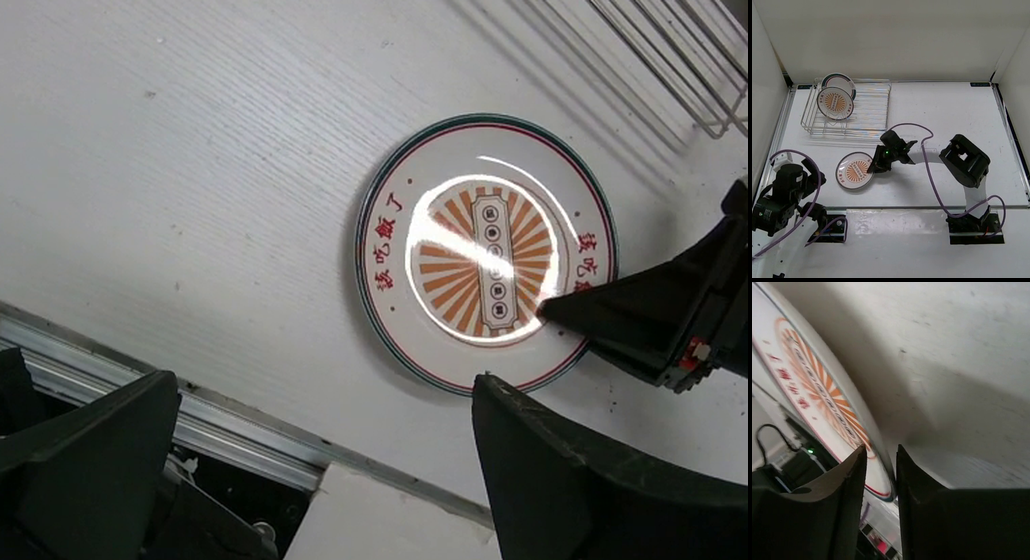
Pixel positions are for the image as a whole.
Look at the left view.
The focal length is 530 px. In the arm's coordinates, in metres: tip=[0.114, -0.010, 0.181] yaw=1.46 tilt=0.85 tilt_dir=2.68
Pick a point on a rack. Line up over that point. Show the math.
Rack: pixel (690, 65)
Where the gripper would land: (227, 326)
Error right in the image ≈ 0.349 m
Error up in the image ≈ 0.188 m
Image right, in the arm's axes = (cos(yaw), sin(yaw)) = (cos(1.46), sin(1.46)) = (0.111, 0.994)
Image up, in the arm's axes = (-sin(yaw), cos(yaw)) = (-0.994, 0.111)
Move = error right × image right + error up × image up = 0.349 × (0.111, 0.994) + 0.188 × (-0.994, 0.111) = (-0.148, 0.368) m
Target = tip + move = (0.114, -0.010) + (-0.148, 0.368) = (-0.034, 0.358) m
Distance to move = √((-0.148)² + 0.368²) = 0.397 m
Lined up to begin with (within 0.02 m)? 0.397 ≥ 0.02, so no
